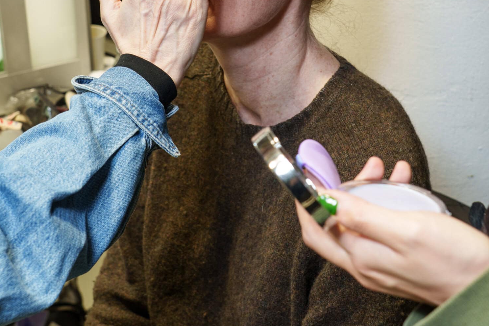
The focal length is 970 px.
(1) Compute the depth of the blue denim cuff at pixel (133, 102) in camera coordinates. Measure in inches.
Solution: ~26.4 in
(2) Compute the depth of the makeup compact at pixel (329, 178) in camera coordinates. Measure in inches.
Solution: ~25.1 in
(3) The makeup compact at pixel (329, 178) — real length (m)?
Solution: ~0.135 m
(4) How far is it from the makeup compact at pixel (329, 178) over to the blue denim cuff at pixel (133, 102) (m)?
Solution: ~0.144 m
